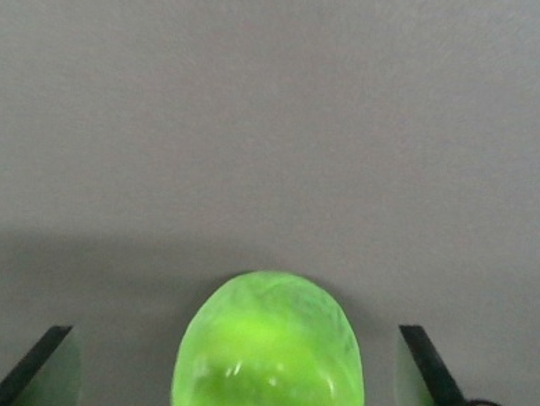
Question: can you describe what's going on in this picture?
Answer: a glossy green, rounded object that looks like a fruit sits at the bottom of the view, partly cut off by the edge. a gripper finger shows on either side of it. the rest is a plain greyish surface with some soft shadow.

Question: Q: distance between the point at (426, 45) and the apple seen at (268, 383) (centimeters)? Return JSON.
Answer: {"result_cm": 15.5}

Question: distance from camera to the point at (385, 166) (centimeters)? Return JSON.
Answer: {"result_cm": 24.3}

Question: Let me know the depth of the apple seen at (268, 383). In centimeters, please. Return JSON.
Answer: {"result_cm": 18.5}

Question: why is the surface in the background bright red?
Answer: it's not red, the surface is a plain greyish colour.

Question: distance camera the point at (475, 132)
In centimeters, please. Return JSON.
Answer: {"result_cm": 24.0}

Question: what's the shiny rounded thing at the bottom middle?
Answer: a green fruit, maybe an apple

